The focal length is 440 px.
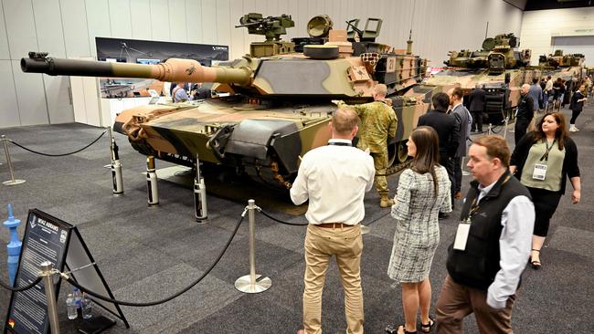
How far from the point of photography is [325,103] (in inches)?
297

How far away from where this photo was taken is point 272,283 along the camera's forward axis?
15.0 feet

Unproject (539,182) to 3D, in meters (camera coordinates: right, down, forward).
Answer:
(2.46, 0.16, 4.47)

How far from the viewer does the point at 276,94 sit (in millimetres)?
7289

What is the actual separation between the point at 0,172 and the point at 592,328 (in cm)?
1047

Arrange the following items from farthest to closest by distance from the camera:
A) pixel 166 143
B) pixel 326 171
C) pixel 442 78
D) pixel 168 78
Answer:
1. pixel 442 78
2. pixel 166 143
3. pixel 168 78
4. pixel 326 171

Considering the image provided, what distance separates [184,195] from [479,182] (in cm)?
586

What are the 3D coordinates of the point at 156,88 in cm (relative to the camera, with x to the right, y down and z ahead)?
(-516, -288, 1622)

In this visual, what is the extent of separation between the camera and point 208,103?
8.34 m

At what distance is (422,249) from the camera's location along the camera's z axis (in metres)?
3.19

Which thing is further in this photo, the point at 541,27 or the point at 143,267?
the point at 541,27

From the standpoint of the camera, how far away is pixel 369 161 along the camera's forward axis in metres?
3.16

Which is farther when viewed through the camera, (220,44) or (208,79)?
(220,44)

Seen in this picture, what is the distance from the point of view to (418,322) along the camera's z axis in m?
3.85

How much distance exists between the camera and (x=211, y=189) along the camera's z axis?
8.01 m

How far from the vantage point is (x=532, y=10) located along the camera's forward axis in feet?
135

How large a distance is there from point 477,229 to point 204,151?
187 inches

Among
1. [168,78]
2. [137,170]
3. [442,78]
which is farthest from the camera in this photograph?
[442,78]

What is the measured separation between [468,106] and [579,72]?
14.5m

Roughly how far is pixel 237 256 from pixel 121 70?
2.66 meters

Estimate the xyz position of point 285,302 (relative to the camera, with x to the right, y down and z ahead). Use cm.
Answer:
(-11, 129, 419)

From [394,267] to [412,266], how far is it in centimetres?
14
